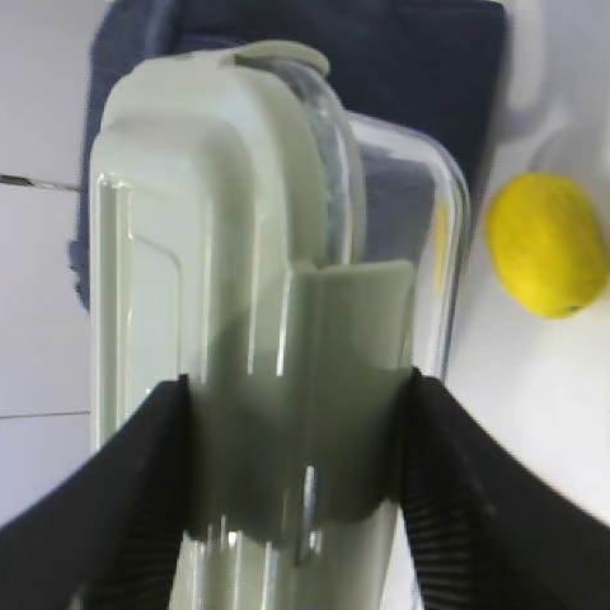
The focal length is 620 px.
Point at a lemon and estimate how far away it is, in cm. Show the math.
Location: (544, 238)
Opposite edges: (522, 174), (568, 314)
Span in pixels = √((568 - 522)² + (314 - 174)²) = 147 px
True span ≈ 6.9 cm
Distance from the camera = focal length × true span / span in pixels = 620 × 6.9 / 147 = 29.1 cm
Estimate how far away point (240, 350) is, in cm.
9.8
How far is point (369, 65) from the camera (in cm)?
29.9
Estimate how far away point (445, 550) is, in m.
0.086
